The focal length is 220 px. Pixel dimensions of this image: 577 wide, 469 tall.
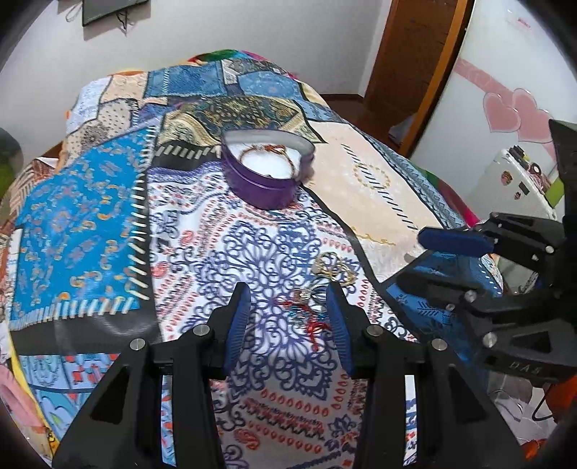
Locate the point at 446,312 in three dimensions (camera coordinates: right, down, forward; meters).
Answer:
(0.119, 0.061, 0.129)

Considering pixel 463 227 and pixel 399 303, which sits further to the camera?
pixel 463 227

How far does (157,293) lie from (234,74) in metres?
0.71

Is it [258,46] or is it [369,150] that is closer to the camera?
[369,150]

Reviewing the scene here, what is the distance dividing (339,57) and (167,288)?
211.0 centimetres

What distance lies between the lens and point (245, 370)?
11.2 centimetres

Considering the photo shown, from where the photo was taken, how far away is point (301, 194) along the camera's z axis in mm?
218

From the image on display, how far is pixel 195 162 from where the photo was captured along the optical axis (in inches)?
8.99

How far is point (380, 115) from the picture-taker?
5.775 feet

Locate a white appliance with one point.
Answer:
(519, 180)

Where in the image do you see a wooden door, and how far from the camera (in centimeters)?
(411, 65), 121.0 centimeters

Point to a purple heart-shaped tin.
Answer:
[265, 171]

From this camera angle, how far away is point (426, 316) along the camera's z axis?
131 mm

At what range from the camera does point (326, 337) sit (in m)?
0.13

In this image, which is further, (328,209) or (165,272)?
(328,209)

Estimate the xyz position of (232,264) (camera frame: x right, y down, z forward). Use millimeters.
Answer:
(-41, 23, 156)

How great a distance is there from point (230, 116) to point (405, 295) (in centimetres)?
30.2

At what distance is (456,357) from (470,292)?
49 mm

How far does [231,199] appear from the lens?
19.7 centimetres

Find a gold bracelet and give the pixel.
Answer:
(268, 153)

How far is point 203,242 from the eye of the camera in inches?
6.80
